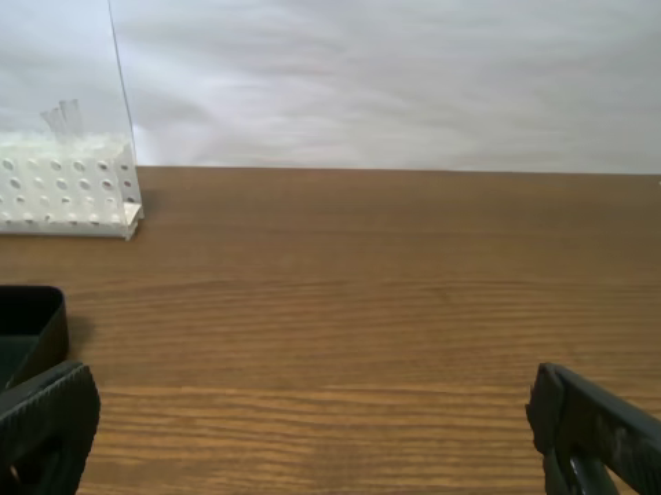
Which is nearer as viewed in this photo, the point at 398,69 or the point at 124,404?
the point at 124,404

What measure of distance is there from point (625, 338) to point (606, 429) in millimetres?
363

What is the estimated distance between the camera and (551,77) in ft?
1.943

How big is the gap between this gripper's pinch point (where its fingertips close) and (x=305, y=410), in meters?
0.213

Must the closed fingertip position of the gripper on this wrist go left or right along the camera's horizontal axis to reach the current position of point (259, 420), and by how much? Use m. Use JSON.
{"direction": "left", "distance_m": 0.042}

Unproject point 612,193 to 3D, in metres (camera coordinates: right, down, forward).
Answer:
(0.381, -0.074, 0.625)

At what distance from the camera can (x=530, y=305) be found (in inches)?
16.02

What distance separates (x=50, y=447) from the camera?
0.269 ft

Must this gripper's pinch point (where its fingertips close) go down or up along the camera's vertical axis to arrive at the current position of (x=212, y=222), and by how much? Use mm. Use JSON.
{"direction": "up", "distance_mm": 60}

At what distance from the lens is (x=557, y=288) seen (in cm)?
43.4

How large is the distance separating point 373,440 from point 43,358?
8.63 inches

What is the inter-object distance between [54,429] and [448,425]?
0.263m

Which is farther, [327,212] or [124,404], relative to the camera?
[327,212]

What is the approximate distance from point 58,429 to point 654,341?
0.434 metres

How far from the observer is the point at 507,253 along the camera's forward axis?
0.478 m

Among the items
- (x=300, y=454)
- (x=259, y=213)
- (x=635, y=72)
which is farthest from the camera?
(x=635, y=72)

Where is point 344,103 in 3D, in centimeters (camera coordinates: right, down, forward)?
(1.8, -18.8, 59.1)

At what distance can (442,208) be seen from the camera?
558 mm

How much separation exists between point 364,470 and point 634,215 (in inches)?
19.76

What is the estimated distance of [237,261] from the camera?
0.437 meters

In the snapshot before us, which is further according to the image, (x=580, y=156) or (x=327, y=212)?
(x=580, y=156)

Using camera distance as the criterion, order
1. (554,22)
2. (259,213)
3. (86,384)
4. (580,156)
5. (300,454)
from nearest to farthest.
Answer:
(86,384) < (300,454) < (259,213) < (554,22) < (580,156)

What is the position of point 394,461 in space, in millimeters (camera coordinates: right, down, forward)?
(38, 129, 271)

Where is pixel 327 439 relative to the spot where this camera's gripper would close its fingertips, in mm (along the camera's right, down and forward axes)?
(1, 89, 182)

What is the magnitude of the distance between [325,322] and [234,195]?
0.251 m

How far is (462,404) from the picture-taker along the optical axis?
311 millimetres

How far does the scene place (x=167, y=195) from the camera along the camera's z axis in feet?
1.794
